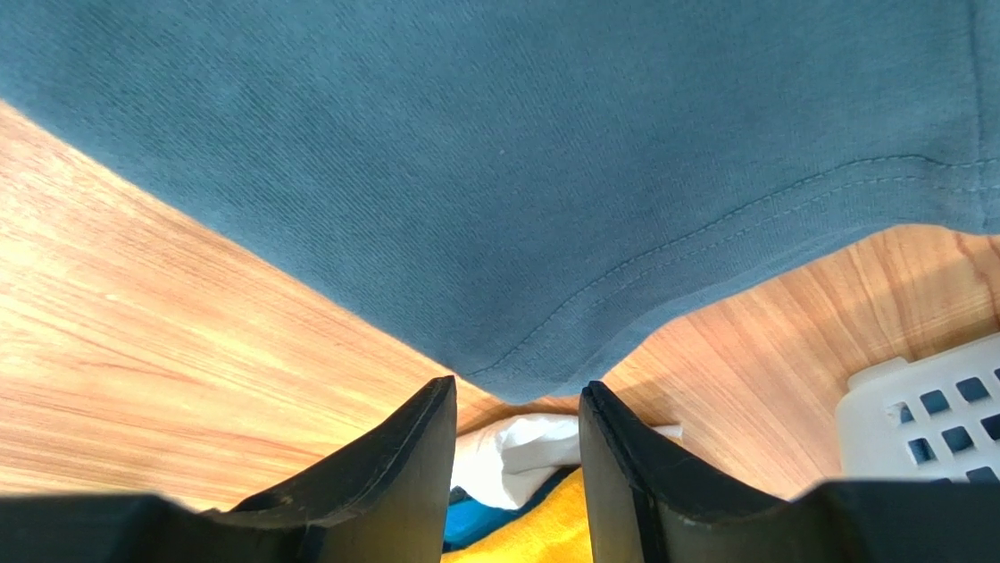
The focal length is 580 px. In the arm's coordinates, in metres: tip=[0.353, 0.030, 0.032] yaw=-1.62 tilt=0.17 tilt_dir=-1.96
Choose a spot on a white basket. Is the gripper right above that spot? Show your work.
White basket: pixel (979, 414)
Where the gripper would land: (508, 350)
Gap right in the picture ≈ 0.139 m
Gap up in the picture ≈ -0.027 m
Picture right, in the arm's axes = (cos(yaw), sin(yaw)) = (cos(-1.62), sin(-1.62)) = (-0.049, -0.999)
Picture up, in the arm's axes = (-sin(yaw), cos(yaw)) = (0.999, -0.049)
Move = gap right × picture right + gap up × picture up = 0.139 × (-0.049, -0.999) + (-0.027) × (0.999, -0.049) = (-0.034, -0.138) m
Target = tip + move = (0.353, 0.030) + (-0.034, -0.138) = (0.319, -0.108) m
Length of the move = √((-0.034)² + (-0.138)²) = 0.142 m
Lined up (within 0.02 m)? 0.142 ≥ 0.02, so no
